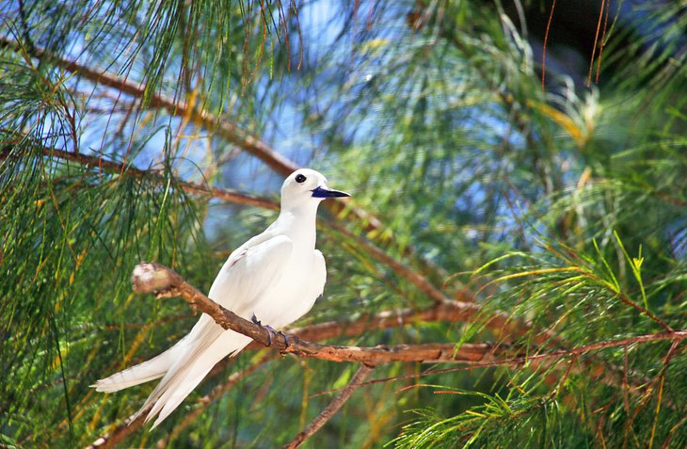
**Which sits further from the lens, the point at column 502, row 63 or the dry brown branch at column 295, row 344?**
the point at column 502, row 63

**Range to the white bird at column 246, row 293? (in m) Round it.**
about 1.1 metres

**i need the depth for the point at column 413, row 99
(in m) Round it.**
about 1.5 metres

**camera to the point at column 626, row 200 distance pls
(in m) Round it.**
about 1.4 metres

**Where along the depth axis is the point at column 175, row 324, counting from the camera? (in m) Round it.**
about 1.3 metres

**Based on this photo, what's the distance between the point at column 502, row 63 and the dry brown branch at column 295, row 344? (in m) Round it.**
about 0.7 metres

